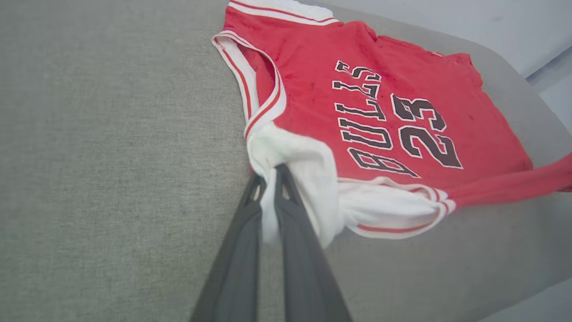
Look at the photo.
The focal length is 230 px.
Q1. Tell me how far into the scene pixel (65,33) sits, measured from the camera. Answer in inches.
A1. 8.6 in.

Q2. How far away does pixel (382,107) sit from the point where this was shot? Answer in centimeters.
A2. 27.5 cm.

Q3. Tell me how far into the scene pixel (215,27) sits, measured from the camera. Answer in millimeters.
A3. 276 mm.

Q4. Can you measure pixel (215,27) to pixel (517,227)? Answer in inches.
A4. 17.9 in.

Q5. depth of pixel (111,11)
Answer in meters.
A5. 0.248 m.

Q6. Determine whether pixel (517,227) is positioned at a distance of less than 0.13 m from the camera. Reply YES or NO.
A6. NO.

